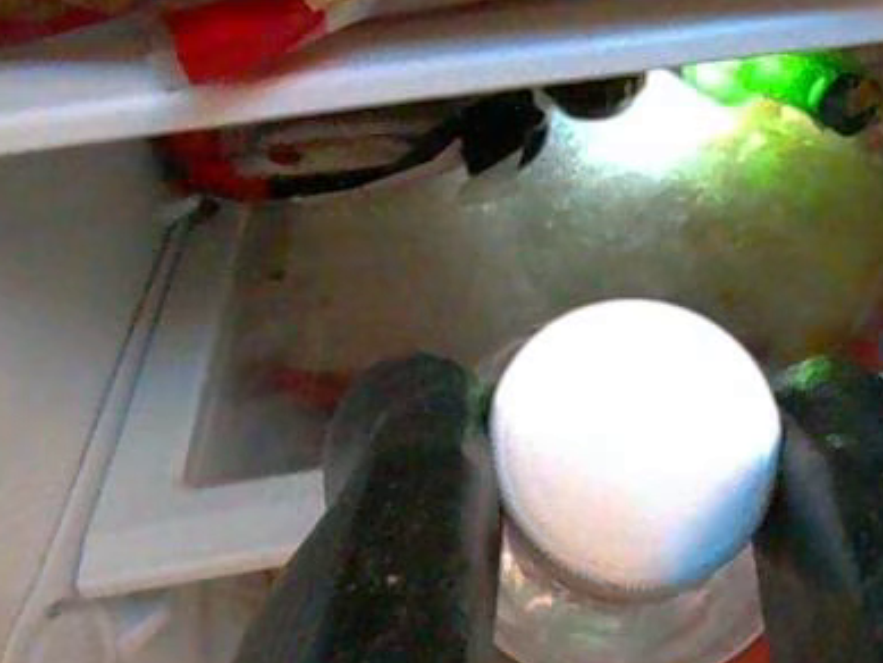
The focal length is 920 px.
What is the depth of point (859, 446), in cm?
8.0
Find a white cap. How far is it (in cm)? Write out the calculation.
Location: (634, 416)
Edges: (635, 300), (635, 596)
Size in the image = 596 − 300 = 296 px
Actual size ≈ 2.9 cm
Depth = focal length × actual size ÷ size in the image = 920 × 2.9 ÷ 296 = 9.0 cm
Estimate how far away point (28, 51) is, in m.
0.207
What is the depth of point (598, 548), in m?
0.087
